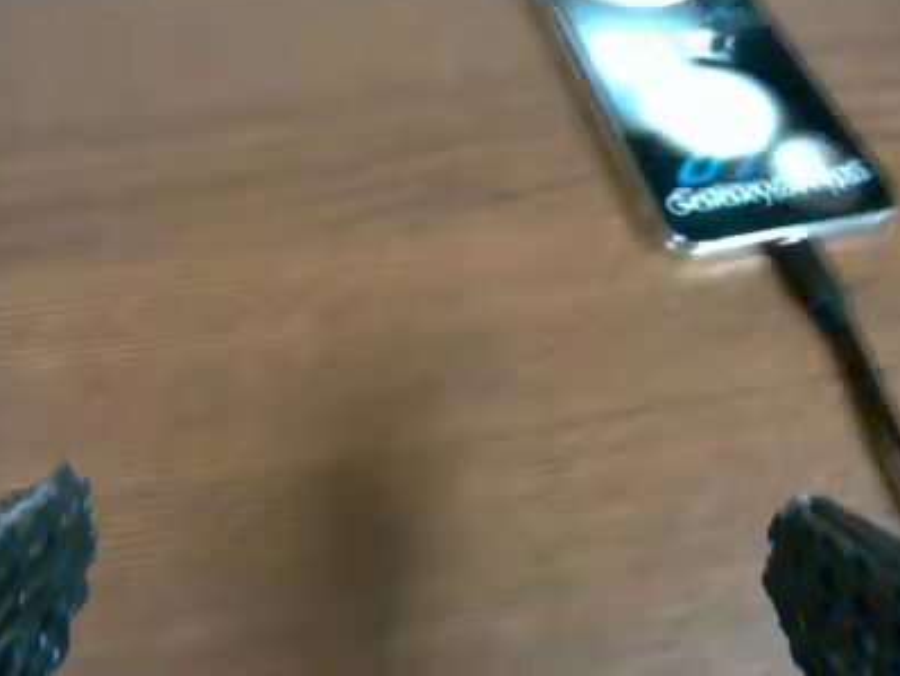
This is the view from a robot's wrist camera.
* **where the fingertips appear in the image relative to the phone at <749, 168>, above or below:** below
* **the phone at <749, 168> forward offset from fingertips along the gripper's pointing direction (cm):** 12.3
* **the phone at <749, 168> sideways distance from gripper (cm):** right 8.4
